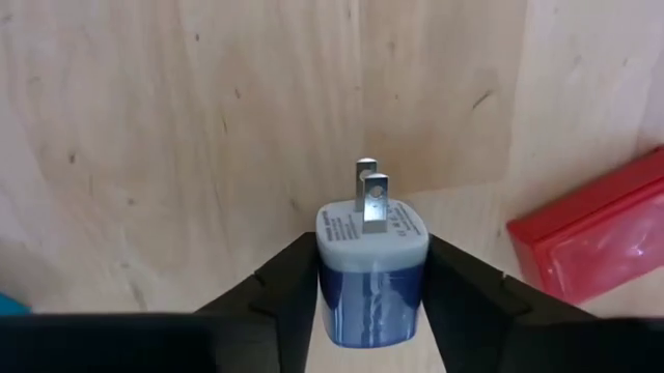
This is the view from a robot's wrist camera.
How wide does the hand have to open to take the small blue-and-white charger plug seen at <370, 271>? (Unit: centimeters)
That'd be about 2.8 centimeters.
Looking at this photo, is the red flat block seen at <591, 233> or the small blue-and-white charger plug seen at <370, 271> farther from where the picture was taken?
The red flat block is deeper.
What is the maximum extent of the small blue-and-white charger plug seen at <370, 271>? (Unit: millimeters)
Approximately 53 millimeters.
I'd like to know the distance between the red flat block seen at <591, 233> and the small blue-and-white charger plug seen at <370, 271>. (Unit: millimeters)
Just about 77 millimeters.
